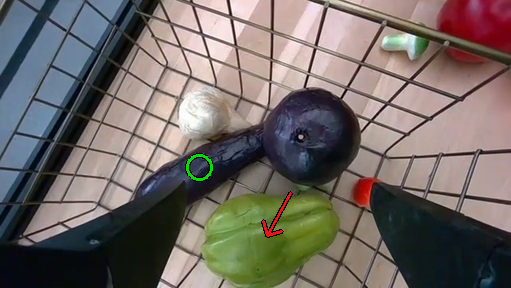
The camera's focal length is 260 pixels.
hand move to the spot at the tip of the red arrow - left: 0.3 cm, down: 6.3 cm and forward: 5.0 cm
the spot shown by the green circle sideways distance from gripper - left: 5.7 cm
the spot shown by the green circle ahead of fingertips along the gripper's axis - 9.2 cm
